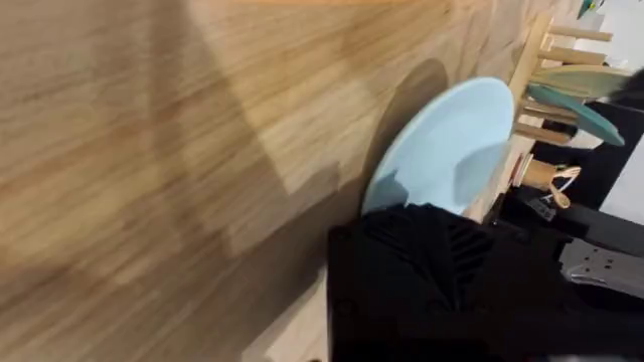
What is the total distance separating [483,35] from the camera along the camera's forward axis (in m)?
0.25

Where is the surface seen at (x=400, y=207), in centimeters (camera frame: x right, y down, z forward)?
(4.2, 1.2, 18.9)

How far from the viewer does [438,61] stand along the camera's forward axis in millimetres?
201

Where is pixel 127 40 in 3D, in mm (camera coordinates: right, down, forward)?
(-36, -27, 69)

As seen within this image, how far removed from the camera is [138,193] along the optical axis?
8.2 centimetres

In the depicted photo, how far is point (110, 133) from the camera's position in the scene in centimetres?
7.2

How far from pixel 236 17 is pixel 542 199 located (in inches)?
37.59

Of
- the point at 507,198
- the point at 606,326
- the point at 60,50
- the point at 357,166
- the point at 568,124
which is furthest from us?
the point at 507,198

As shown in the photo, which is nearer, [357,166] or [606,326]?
[606,326]

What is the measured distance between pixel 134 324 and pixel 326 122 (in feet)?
0.28

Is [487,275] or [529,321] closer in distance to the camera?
[529,321]

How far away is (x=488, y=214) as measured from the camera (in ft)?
2.38

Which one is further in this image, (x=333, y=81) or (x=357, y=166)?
(x=357, y=166)

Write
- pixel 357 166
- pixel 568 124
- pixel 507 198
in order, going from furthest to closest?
1. pixel 507 198
2. pixel 568 124
3. pixel 357 166

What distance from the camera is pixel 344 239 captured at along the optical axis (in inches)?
6.47

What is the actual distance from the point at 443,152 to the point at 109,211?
0.16 metres

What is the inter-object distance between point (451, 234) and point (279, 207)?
0.08 metres

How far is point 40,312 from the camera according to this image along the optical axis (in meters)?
0.07

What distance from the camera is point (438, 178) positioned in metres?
0.20

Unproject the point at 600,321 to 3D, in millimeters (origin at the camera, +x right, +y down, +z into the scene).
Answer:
(81, 39, 106)

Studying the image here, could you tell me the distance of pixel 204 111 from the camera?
8.8 centimetres

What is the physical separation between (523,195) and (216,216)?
0.92 meters
